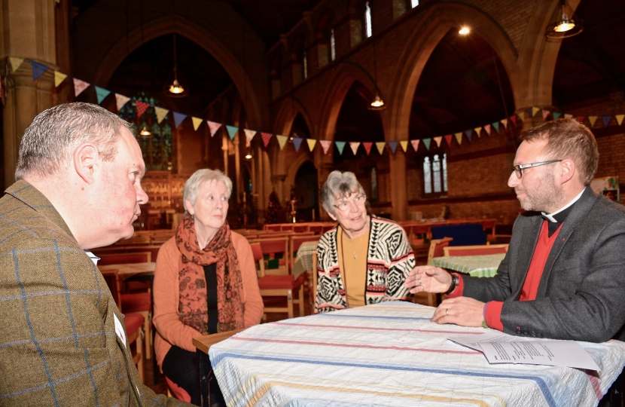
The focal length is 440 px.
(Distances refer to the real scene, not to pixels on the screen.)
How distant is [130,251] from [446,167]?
12.9 metres

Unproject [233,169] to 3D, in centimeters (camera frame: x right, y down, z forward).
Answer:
(-473, -204, 2625)

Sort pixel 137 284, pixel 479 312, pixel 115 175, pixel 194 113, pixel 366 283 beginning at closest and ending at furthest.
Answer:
pixel 115 175
pixel 479 312
pixel 366 283
pixel 137 284
pixel 194 113

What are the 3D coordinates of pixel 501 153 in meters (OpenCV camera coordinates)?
(5.87, -1.55, 13.67)

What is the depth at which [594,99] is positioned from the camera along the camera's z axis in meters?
11.4

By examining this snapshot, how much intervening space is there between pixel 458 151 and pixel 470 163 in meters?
0.75

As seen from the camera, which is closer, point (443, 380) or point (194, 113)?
point (443, 380)

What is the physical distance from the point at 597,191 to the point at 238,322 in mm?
8900

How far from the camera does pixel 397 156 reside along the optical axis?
505 inches

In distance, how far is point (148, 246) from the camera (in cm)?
521

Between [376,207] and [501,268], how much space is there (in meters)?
16.7

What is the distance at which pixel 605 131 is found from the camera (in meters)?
11.0

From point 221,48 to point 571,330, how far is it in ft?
63.2

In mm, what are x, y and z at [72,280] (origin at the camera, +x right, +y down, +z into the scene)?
(-372, 120, 684)

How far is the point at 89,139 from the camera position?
86 cm

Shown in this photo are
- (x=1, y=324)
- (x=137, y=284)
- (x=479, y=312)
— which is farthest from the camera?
(x=137, y=284)

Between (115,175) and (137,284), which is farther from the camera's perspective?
(137,284)

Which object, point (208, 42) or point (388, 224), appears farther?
point (208, 42)

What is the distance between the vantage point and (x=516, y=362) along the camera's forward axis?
1.08 metres

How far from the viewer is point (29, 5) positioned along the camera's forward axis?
5.28 metres

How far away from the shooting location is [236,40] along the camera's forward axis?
747 inches

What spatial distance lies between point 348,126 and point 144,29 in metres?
8.96

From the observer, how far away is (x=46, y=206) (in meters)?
0.80
